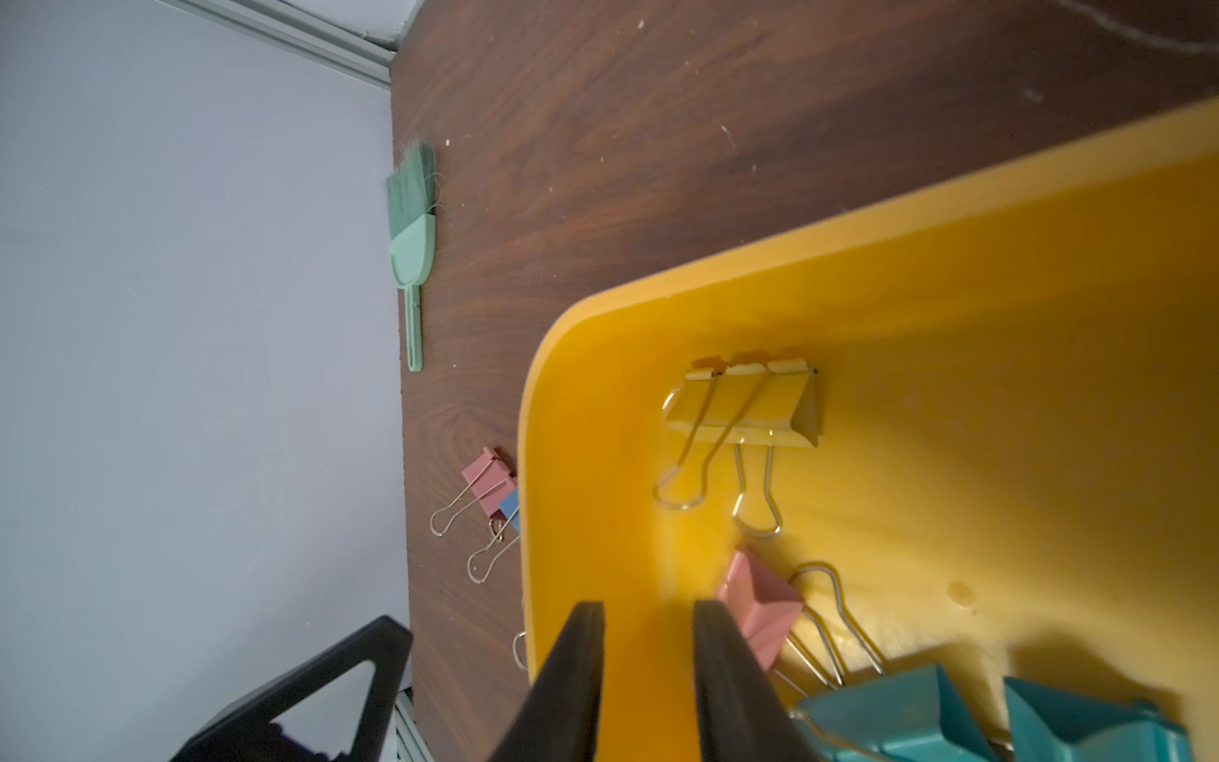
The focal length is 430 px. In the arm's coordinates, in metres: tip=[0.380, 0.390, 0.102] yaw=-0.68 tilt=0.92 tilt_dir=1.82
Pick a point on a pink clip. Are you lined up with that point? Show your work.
Pink clip: at (764, 601)
Going straight down, the gripper lands at: (792, 550)
Gap right in the picture: about -0.001 m
Gap up in the picture: about -0.013 m
Picture right, in the arm's axes = (cos(yaw), sin(yaw)) = (cos(-0.68), sin(-0.68)) = (0.778, -0.629)
Picture up, in the arm's axes = (-sin(yaw), cos(yaw)) = (0.629, 0.778)
Move = gap right * picture right + gap up * picture up = -0.001 * (0.778, -0.629) + (-0.013) * (0.629, 0.778) = (-0.009, -0.009) m
Goal = tip + move = (0.380, 0.390) + (-0.009, -0.009) = (0.371, 0.381) m
Distance to move = sqrt((-0.009)^2 + (-0.009)^2) = 0.013 m
Lined up (within 0.02 m)? 0.013 < 0.02, so yes
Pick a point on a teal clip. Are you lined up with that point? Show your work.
Teal clip: at (1064, 726)
Going straight down, the gripper lands at: (792, 550)
Gap right in the picture: about 0.066 m
Gap up in the picture: about -0.017 m
Picture right, in the arm's axes = (cos(yaw), sin(yaw)) = (cos(-0.68), sin(-0.68)) = (0.778, -0.629)
Picture up, in the arm's axes = (-sin(yaw), cos(yaw)) = (0.629, 0.778)
Move = gap right * picture right + gap up * picture up = 0.066 * (0.778, -0.629) + (-0.017) * (0.629, 0.778) = (0.041, -0.055) m
Goal = tip + move = (0.380, 0.390) + (0.041, -0.055) = (0.421, 0.335) m
Distance to move = sqrt(0.041^2 + (-0.055)^2) = 0.069 m
Lined up (within 0.02 m)? 0.069 >= 0.02, so no
